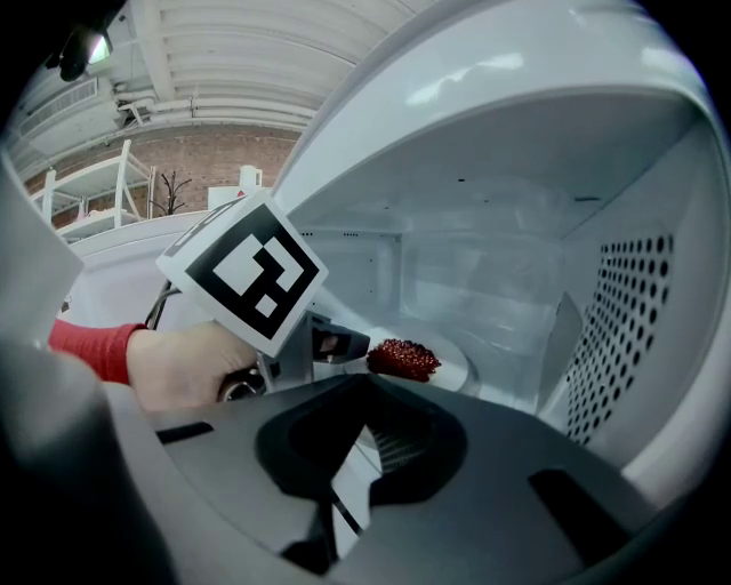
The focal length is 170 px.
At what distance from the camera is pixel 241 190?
3.489 feet

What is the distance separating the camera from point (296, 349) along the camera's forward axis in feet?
0.319

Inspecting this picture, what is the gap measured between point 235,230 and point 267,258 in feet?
0.069

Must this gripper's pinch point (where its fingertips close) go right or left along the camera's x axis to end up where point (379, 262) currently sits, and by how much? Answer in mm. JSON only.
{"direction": "right", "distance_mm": 36}

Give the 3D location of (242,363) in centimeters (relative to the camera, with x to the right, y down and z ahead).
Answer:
(-7.7, 4.7, 9.1)

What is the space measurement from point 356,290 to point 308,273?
8.37 inches

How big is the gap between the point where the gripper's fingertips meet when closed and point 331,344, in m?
0.036

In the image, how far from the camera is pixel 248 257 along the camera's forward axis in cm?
7.2

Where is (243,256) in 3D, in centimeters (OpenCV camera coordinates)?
(-5.7, -1.6, 7.1)

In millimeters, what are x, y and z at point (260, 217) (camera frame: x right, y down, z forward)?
(-53, -37, 77)

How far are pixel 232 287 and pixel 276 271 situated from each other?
0.023 metres

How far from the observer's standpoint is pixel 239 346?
0.293ft

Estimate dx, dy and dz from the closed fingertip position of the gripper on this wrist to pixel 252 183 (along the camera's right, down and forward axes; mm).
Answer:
(-950, -968, 1077)

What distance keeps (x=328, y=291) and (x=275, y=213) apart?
7.92 inches

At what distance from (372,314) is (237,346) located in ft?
0.853

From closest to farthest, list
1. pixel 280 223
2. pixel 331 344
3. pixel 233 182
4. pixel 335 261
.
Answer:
1. pixel 280 223
2. pixel 331 344
3. pixel 335 261
4. pixel 233 182

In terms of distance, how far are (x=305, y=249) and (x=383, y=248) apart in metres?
0.239

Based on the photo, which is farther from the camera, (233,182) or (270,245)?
(233,182)

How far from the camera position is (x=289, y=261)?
0.089 meters

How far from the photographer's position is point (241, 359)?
9.0 centimetres

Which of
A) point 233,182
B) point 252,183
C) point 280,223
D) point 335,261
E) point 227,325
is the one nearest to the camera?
point 227,325

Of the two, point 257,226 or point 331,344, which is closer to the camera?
point 257,226

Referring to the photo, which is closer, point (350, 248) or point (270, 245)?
point (270, 245)

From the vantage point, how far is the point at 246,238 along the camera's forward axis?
71 millimetres

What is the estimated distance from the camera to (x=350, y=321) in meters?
0.305

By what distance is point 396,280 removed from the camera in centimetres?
34.7

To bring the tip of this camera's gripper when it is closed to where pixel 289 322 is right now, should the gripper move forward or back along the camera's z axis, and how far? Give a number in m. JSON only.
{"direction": "back", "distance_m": 0.021}
